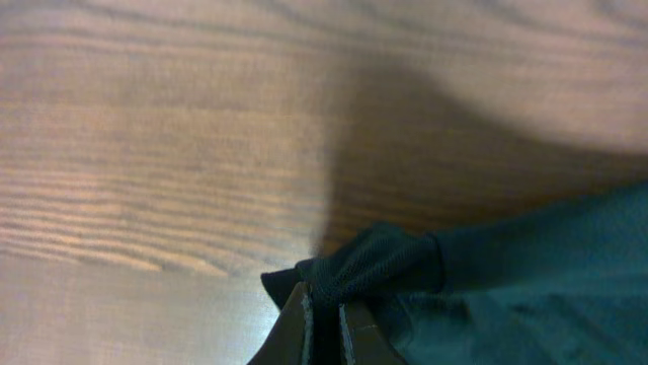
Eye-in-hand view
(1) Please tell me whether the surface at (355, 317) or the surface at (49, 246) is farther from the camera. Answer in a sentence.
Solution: The more distant is the surface at (49, 246).
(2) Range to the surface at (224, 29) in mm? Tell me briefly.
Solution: Roughly 295 mm.
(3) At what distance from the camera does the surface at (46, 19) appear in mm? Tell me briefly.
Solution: Around 312 mm.
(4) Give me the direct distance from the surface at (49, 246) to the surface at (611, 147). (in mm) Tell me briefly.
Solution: roughly 487 mm
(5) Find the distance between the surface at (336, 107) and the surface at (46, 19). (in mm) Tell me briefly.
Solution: 294 mm or so.
